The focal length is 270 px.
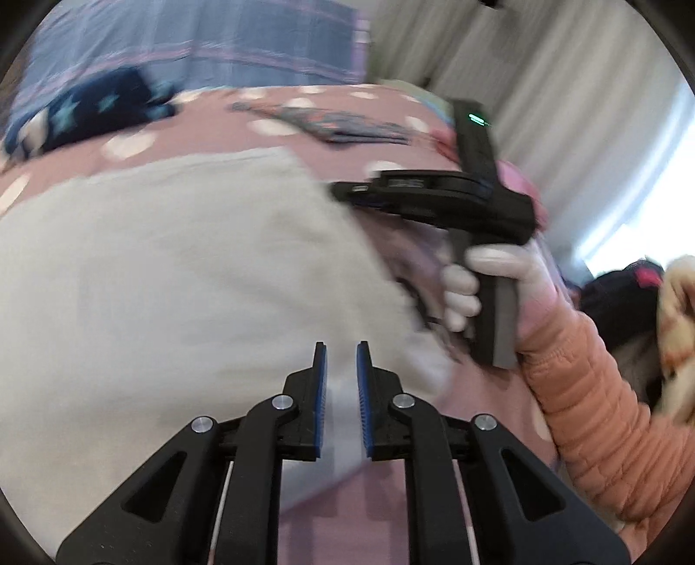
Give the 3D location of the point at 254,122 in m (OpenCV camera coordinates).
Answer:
(-0.127, -0.226, 0.313)

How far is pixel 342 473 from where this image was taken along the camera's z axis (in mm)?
110

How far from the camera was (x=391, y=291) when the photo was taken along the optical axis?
0.646ft

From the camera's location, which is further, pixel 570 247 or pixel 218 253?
pixel 570 247

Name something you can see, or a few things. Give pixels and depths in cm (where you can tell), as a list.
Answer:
- dark blue star cloth [87,112]
- orange sleeve [608,417]
- grey cloth [173,278]: 13.8 cm
- flowery folded cloth [329,126]: 30.2 cm

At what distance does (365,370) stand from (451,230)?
147 mm

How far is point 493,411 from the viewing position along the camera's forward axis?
16.8 centimetres

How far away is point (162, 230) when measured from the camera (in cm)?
15.5

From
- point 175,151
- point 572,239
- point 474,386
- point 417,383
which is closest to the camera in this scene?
point 417,383

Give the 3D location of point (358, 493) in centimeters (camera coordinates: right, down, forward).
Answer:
(0.7, 10.7, 10.4)

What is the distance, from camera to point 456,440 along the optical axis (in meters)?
0.06

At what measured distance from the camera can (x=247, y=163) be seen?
230mm

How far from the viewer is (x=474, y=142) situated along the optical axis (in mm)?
162

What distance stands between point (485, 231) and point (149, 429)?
0.784 feet

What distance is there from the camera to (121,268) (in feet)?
0.41

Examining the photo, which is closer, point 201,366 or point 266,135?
point 201,366

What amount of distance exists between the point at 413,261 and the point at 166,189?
0.23m

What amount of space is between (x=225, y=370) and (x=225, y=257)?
74 mm
